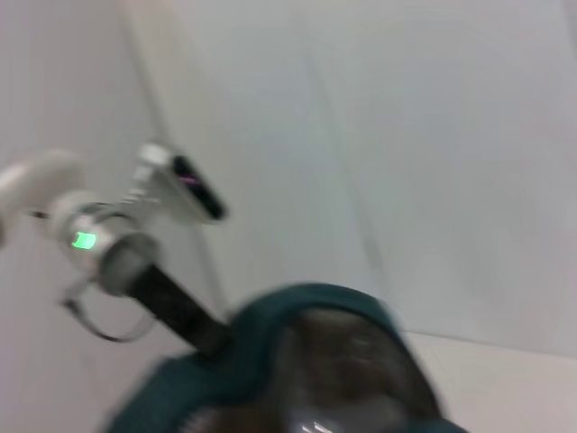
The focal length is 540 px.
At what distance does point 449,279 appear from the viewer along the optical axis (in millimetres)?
694

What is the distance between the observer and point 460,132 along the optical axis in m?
0.597

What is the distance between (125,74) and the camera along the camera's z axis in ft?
5.096

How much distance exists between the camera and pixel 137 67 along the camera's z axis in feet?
5.127

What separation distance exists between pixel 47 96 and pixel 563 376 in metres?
1.412

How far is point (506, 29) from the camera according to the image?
50.9 centimetres

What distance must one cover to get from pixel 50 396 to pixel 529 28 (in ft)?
4.698

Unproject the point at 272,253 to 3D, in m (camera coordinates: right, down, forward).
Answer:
(-0.046, 0.072, 1.123)

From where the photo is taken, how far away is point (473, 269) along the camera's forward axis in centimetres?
65.2

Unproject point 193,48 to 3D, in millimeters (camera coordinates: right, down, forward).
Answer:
(-205, -345, 1109)

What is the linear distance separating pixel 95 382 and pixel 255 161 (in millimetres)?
846

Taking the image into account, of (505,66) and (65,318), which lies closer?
(505,66)

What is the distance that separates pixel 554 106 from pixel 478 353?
0.314m

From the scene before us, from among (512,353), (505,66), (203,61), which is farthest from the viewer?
(203,61)

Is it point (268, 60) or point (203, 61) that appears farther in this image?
point (203, 61)

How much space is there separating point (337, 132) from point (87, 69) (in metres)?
1.010

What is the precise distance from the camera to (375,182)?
75.6 cm

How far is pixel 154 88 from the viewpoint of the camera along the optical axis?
154.4 centimetres

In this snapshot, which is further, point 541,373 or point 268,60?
point 268,60

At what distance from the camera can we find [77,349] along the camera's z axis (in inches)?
58.23

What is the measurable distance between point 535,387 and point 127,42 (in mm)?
1399

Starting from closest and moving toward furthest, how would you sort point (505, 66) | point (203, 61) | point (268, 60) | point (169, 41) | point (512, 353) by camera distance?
point (505, 66), point (512, 353), point (268, 60), point (203, 61), point (169, 41)

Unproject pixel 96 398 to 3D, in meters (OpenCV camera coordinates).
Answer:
(-0.535, 0.485, 1.489)
